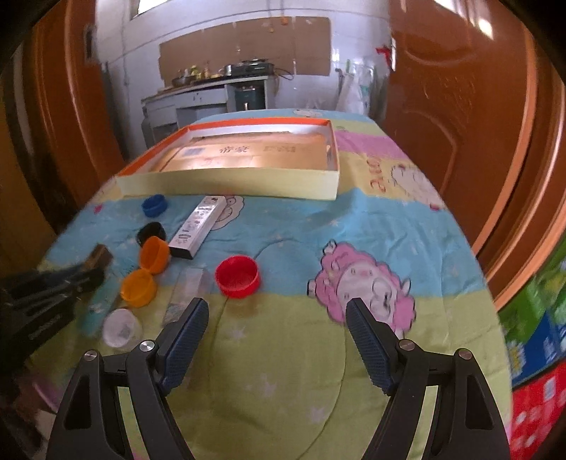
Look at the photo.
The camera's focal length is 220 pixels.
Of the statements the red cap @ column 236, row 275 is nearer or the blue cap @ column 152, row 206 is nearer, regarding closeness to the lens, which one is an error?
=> The blue cap is nearer
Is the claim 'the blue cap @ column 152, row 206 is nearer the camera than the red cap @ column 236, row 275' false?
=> Yes
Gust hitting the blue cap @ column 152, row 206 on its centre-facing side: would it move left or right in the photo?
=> Left
